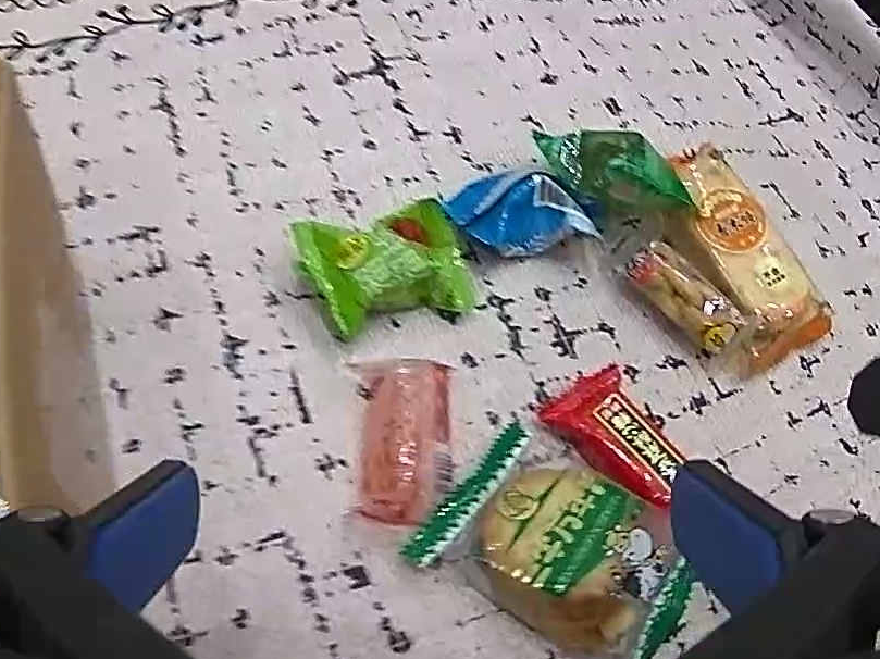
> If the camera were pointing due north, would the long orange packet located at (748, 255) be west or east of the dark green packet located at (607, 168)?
East.
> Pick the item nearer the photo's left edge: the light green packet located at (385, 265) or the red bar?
The light green packet.
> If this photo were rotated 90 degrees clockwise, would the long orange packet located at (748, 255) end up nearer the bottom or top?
Bottom.
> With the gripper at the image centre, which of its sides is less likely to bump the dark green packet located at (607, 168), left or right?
Left.
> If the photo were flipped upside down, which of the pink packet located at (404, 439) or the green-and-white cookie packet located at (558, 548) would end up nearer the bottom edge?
The pink packet.
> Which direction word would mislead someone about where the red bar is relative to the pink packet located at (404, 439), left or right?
Left.
